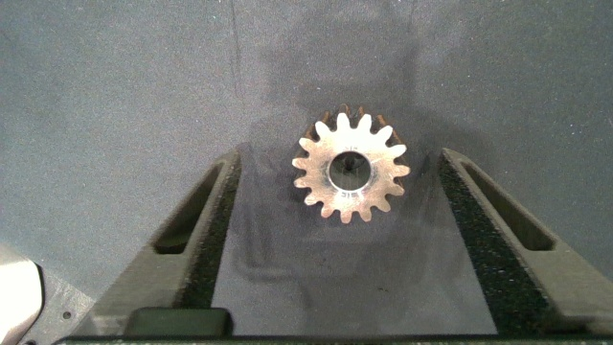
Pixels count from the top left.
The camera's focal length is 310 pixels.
Prompt: Does the surface at column 488, row 22 sit beyond the 14 centimetres mark from the camera? (yes/no)
Response: no

Prompt: How far into the scene is the surface at column 496, row 277, counting from the camera? Tell me briefly.
Response: About 8 centimetres from the camera.

Prompt: closer to camera: the surface at column 572, row 94 or the surface at column 125, row 197? Tell me briefly.
Response: The closer one is the surface at column 572, row 94.

Prompt: Depth estimate for the surface at column 228, row 16, please. Tell me briefly.
Response: I'd say 12 centimetres.

Prompt: Can you measure the surface at column 125, row 197 to the surface at column 488, row 22? Tell me briefly.
Response: The distance is about 18 centimetres.

